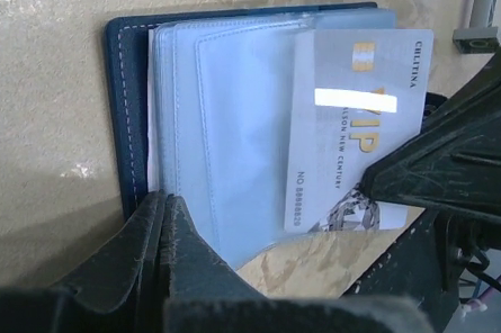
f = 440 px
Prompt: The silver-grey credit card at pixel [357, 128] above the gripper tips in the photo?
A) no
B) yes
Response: B

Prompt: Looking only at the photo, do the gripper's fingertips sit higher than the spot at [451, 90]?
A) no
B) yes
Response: A

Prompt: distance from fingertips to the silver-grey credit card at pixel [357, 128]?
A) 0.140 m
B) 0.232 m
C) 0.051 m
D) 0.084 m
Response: D

